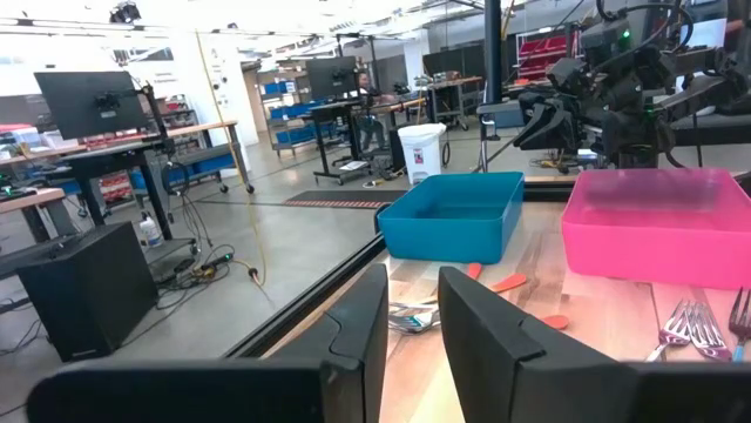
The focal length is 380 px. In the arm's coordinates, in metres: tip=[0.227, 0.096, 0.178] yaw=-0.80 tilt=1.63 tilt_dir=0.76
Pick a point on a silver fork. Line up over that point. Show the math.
Silver fork: at (676, 329)
Spot straight below the gripper: below the image
Gap right in the image ≈ 0.237 m
Gap up in the image ≈ 0.202 m
Image right, in the arm's axes = (cos(yaw), sin(yaw)) = (cos(-0.80), sin(-0.80)) = (0.697, -0.717)
Image up, in the arm's axes = (-sin(yaw), cos(yaw)) = (0.717, 0.697)
Move = gap right × image right + gap up × image up = 0.237 × (0.697, -0.717) + 0.202 × (0.717, 0.697) = (0.310, -0.029) m
Target = tip + move = (0.227, 0.096) + (0.310, -0.029) = (0.537, 0.067) m
Distance to move = √(0.310² + (-0.029)²) = 0.311 m
Lined up before moving (within 0.02 m)? 0.311 ≥ 0.02, so no
